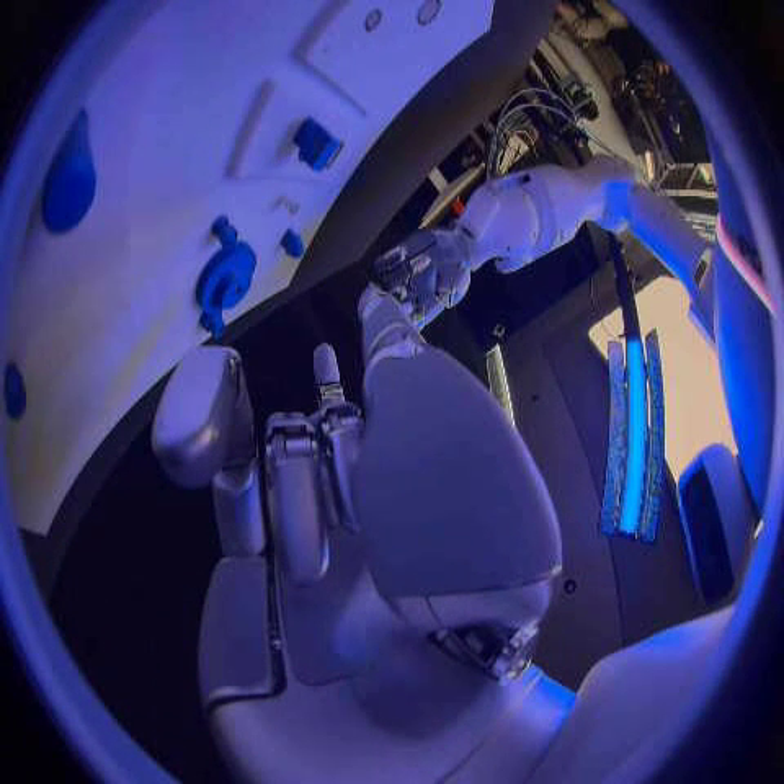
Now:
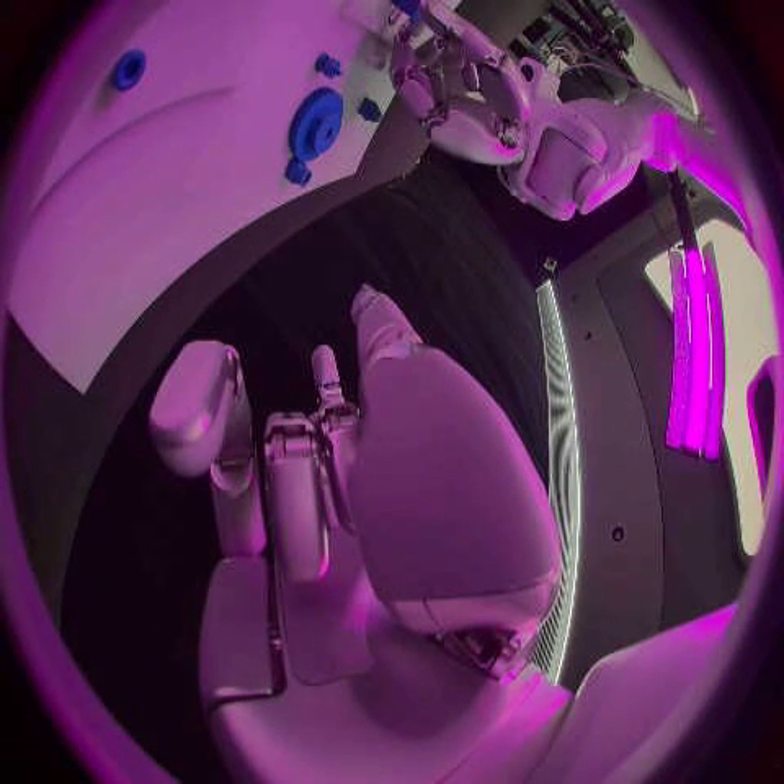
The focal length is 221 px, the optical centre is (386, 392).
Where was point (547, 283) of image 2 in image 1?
[496, 348]
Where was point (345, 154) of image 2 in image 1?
[271, 278]
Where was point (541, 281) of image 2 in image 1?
[490, 347]
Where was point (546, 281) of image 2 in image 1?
[495, 346]
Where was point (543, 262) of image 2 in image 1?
[491, 329]
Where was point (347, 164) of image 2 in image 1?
[275, 283]
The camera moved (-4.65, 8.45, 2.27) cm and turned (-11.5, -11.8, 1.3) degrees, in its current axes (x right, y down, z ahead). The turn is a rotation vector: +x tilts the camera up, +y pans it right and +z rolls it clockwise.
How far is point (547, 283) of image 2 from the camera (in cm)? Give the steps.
Match in image 1: (496, 348)
Lens distortion: too large to triangulate
Depth by eye: about 223.5 cm
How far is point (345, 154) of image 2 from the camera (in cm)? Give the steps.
Match in image 1: (271, 278)
Lens distortion: too large to triangulate
Depth by eye: about 22.2 cm
